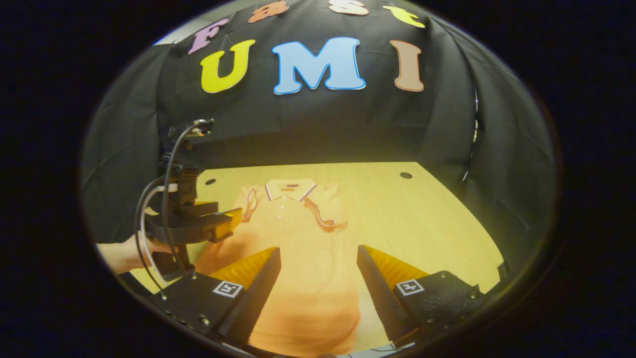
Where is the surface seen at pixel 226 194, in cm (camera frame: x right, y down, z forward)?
(-32.3, 4.5, 49.5)

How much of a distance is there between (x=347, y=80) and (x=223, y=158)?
2.183ft

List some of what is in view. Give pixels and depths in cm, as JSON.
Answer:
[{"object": "shirt", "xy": [308, 248], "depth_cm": 31.3}, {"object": "collar", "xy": [289, 189], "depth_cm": 50.7}]

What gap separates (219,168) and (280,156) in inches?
13.52

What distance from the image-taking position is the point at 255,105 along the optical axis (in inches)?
20.94

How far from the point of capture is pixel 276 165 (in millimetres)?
695

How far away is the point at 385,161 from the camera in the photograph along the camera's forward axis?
0.685 meters

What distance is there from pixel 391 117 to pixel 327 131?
27.9cm

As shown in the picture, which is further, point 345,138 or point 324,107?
point 345,138

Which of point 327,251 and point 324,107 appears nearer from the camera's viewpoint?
point 327,251

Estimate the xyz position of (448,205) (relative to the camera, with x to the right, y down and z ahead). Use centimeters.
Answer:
(43.1, 8.1, 39.0)

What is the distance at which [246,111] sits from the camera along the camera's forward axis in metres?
0.544

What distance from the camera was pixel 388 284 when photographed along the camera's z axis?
74mm

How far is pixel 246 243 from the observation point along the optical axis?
318 mm

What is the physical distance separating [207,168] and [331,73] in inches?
30.38

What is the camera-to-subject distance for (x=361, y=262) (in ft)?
0.421

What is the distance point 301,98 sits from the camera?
20.38 inches
